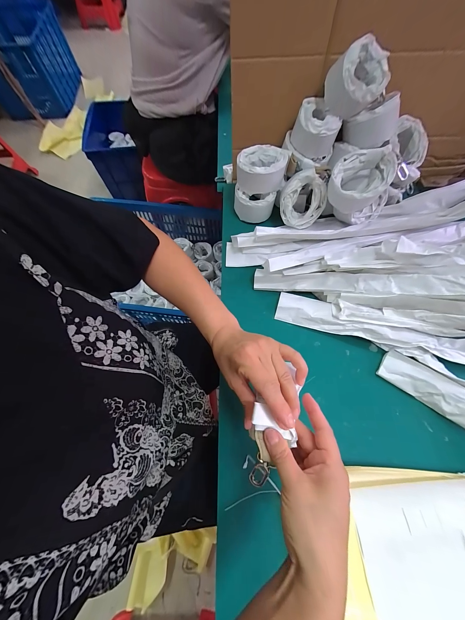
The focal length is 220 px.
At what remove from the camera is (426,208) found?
462mm

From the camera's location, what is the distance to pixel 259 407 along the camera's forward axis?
23.4cm

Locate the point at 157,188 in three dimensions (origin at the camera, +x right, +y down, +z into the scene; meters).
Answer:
(-0.328, -0.528, 0.954)

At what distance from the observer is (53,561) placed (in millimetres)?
139

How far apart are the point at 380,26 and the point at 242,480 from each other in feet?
2.676

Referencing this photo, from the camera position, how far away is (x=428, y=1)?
1.243 feet

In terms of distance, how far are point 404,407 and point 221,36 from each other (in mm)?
925

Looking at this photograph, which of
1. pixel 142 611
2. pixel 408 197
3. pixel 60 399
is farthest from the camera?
pixel 142 611

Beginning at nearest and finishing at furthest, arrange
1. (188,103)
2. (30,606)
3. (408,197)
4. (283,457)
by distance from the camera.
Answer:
1. (30,606)
2. (283,457)
3. (408,197)
4. (188,103)

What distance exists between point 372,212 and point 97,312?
20.93 inches

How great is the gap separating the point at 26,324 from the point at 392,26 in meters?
0.842

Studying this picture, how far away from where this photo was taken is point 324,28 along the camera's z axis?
0.553 meters

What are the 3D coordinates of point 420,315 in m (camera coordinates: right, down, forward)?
(0.315, 0.010, 0.367)

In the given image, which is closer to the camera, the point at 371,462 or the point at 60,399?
the point at 371,462

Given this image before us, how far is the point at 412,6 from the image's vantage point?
38.0 cm

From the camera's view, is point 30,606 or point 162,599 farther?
point 162,599

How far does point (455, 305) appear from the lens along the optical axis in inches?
13.85

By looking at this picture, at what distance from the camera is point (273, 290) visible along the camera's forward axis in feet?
1.391

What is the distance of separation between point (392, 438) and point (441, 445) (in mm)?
73

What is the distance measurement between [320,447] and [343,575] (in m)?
0.083

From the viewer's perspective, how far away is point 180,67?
60.9 cm

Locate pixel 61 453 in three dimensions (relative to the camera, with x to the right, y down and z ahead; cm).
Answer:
(-27.9, 23.4, 35.8)

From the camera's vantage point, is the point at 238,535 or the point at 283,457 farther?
the point at 238,535
